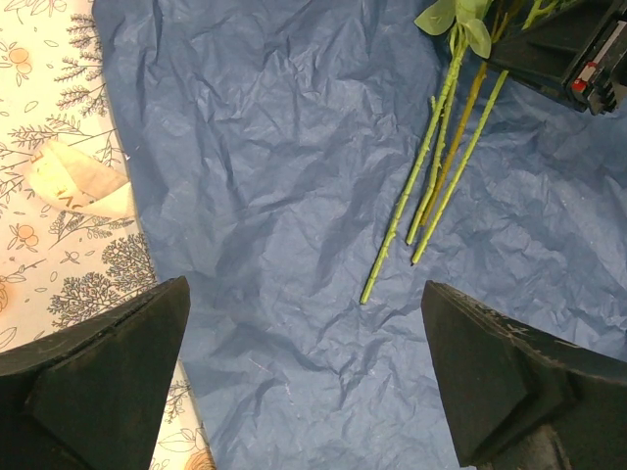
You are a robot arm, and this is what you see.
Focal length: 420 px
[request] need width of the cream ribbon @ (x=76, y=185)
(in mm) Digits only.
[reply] 42
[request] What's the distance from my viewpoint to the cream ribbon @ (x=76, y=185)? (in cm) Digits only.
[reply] 30.2
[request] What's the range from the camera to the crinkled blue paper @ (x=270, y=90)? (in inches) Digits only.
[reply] 13.3
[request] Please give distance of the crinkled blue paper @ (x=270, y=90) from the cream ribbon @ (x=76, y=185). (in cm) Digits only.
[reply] 16.3
